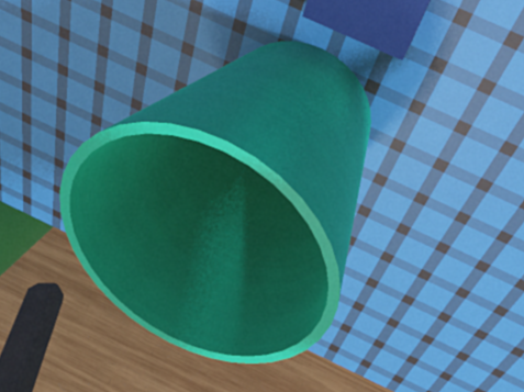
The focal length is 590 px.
Question: Distance of the cup from the lens?
(A) 15 centimeters
(B) 21 centimeters
Answer: B

Question: Looking at the image, does the cup sit to the right of the end effector?
(A) Yes
(B) No
Answer: B

